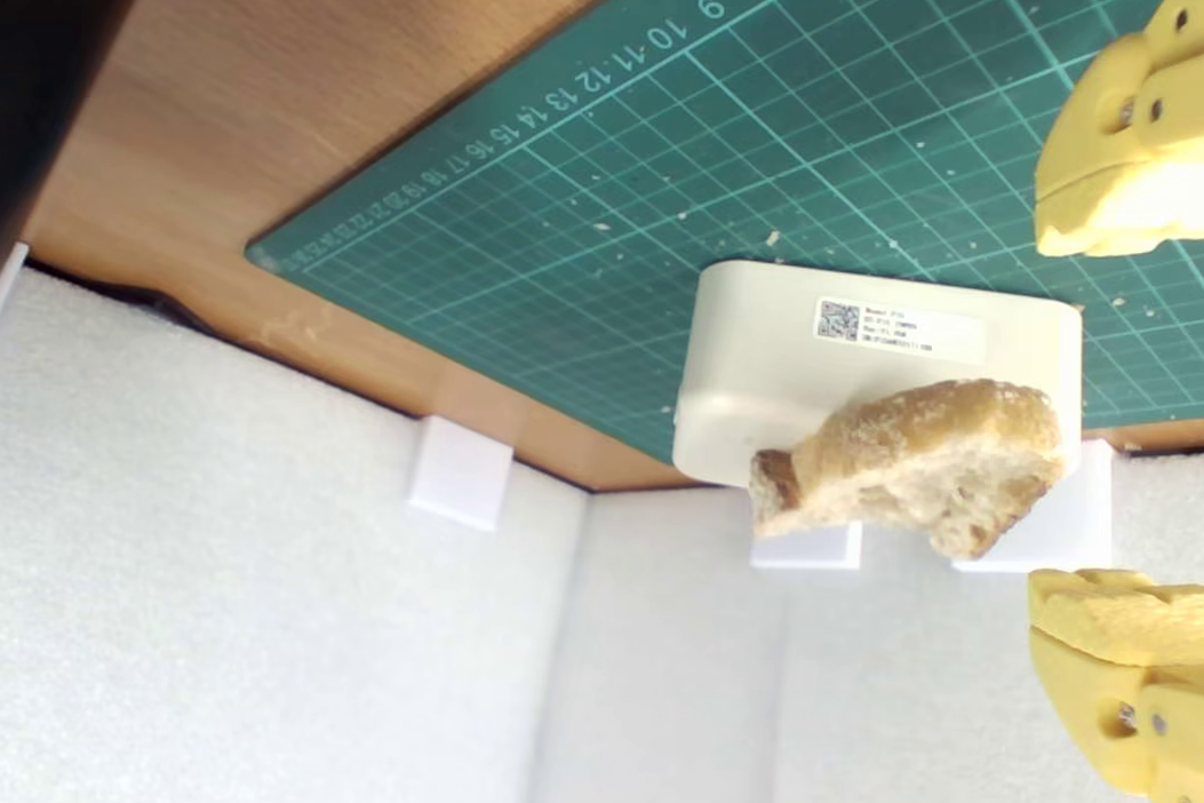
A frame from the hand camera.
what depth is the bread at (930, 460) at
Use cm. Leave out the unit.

25.7

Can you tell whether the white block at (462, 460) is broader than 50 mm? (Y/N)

Y

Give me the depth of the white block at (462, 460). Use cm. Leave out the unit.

61.8

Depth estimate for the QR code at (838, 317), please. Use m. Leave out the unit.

0.311

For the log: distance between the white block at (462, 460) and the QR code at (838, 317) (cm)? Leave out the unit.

36.3

